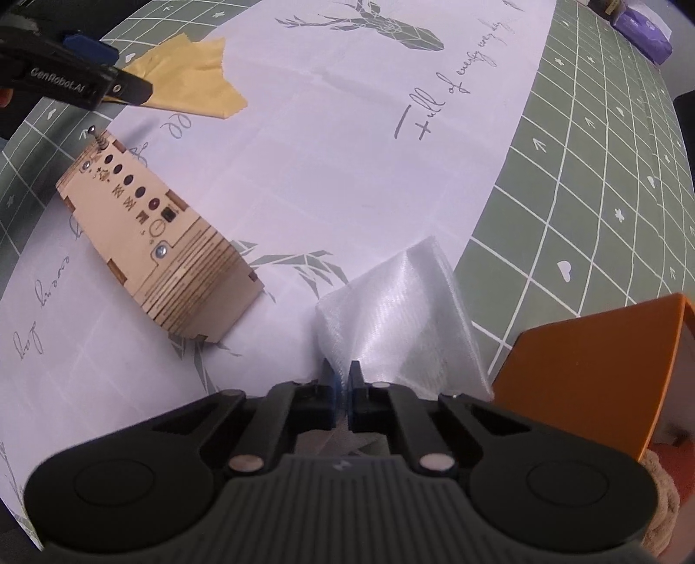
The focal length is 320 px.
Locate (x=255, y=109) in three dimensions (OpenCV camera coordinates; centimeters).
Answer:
(-6.4, -13.2, 20.4)

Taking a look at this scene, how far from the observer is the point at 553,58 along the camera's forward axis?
9.90 inches

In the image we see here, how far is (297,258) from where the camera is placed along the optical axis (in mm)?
182

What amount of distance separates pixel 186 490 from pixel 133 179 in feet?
0.39

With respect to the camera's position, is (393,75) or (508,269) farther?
(393,75)

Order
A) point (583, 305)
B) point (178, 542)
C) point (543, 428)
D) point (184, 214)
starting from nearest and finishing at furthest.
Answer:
point (178, 542) → point (543, 428) → point (184, 214) → point (583, 305)

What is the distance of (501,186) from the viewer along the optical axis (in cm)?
20.1

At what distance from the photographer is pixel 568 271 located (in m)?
0.19

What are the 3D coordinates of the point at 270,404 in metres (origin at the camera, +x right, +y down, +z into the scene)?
(-0.020, 0.030, 0.082)

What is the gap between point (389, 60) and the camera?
0.22 meters

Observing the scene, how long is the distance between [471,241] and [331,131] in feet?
0.39

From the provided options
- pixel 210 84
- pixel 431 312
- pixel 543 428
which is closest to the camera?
pixel 543 428

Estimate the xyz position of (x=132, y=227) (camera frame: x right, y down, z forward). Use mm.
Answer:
(-81, -25, 104)

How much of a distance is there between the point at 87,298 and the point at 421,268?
0.21 meters

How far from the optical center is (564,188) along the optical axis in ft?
0.68

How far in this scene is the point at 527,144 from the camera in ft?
0.70

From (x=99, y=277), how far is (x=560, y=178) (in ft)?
1.14

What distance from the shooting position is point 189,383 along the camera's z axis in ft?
0.54

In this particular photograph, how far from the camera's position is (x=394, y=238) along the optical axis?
187 millimetres

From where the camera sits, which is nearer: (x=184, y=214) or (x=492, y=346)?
(x=184, y=214)

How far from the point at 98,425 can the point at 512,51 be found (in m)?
0.49

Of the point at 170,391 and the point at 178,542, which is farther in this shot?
the point at 170,391

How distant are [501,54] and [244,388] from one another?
376 mm
